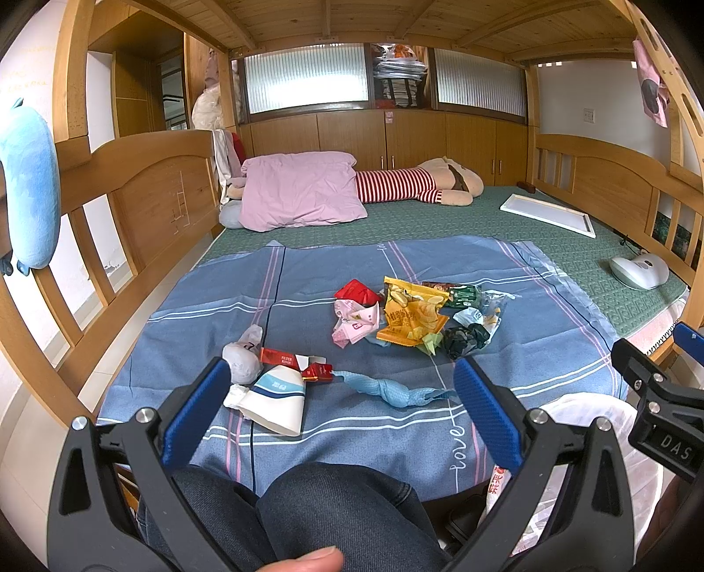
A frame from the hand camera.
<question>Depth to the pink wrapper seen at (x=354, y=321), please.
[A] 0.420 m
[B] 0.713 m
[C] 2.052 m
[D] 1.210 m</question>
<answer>A</answer>
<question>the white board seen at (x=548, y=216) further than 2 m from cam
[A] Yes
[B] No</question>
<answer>B</answer>
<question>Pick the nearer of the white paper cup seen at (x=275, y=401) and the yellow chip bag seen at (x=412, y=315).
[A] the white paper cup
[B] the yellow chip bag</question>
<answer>A</answer>
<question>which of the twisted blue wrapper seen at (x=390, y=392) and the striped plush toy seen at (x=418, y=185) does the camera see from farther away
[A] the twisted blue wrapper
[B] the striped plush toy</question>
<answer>B</answer>
